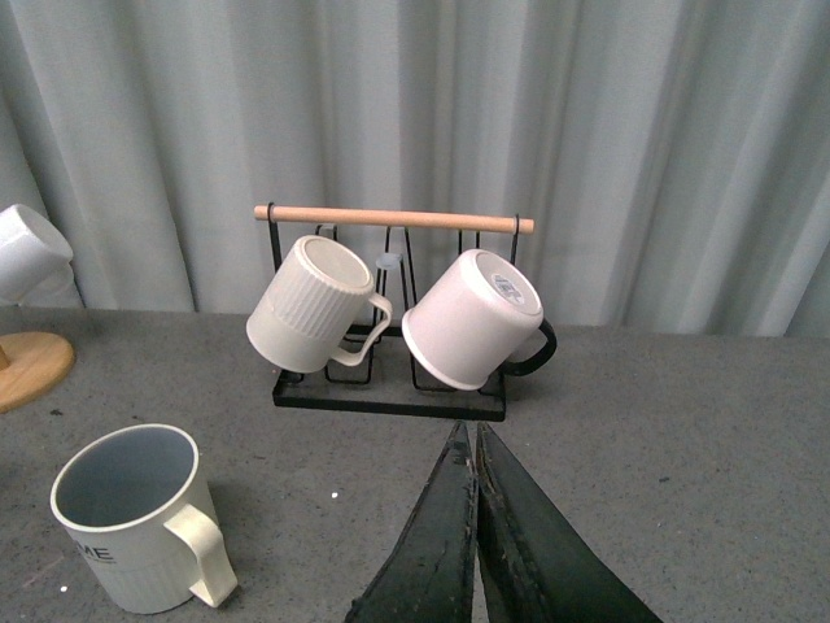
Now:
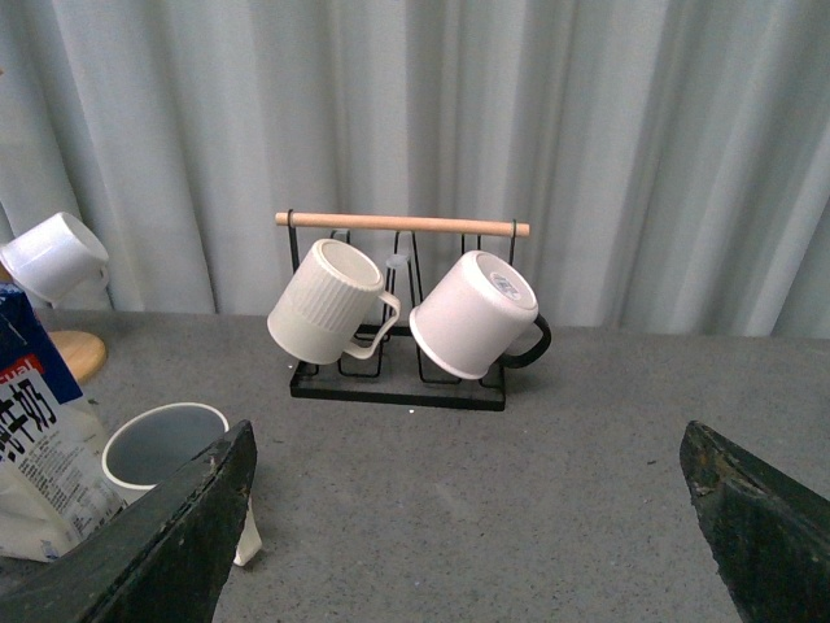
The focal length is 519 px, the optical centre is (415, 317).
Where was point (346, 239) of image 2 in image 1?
[333, 234]
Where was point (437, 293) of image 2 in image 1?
[432, 297]
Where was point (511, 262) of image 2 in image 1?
[513, 261]
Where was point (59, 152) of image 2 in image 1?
[17, 137]
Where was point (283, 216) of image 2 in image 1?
[263, 210]
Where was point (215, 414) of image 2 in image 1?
[184, 437]
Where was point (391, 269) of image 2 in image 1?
[381, 269]
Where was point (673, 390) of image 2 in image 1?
[684, 396]
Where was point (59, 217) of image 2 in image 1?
[13, 210]
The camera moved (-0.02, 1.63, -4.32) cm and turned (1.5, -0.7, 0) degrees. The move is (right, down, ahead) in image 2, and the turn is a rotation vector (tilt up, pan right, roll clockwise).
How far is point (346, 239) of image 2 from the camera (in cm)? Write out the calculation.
Match in image 1: (333, 234)
Lens distortion: small
Corrected for the turn = (333, 234) rotated by (-1.5, 0.7, 0) degrees = (340, 248)
Shift in y = 248 - 239 = 9 px, too small to triangulate
Depth ≈ 54.5 cm
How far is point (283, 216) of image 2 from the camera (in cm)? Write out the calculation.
Match in image 1: (263, 210)
Lens distortion: small
Corrected for the turn = (263, 210) rotated by (-1.5, 0.7, 0) degrees = (271, 224)
Shift in x = 271 - 283 = -12 px
Pixels from centre = 271 - 415 = -144 px
Depth = (focal length * move right - pixels from centre * move ahead) / shift = (519 * (-0.02) - (-144) * (-4.32)) / (-12) = (-10.38 - 622.08) / (-12) = -632.46 / (-12) = 52.7 cm
